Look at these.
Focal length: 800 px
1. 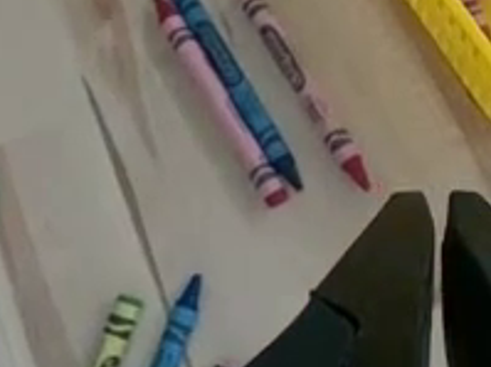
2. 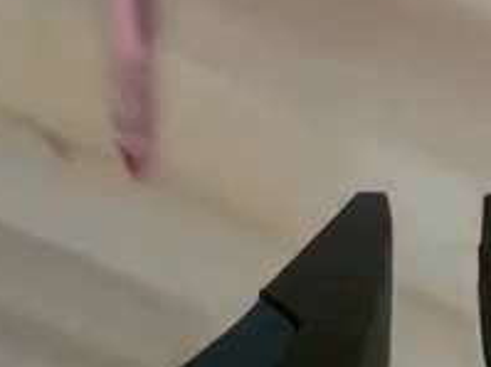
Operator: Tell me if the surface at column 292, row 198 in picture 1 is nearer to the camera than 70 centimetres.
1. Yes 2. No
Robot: 1
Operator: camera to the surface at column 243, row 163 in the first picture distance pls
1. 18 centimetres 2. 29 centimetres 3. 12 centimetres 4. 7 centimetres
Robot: 2
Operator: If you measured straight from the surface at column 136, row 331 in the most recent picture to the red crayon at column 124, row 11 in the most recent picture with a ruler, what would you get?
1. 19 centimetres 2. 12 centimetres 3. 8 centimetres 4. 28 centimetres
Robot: 2
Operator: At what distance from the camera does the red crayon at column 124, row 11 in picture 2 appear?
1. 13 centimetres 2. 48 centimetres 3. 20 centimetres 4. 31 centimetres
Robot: 3
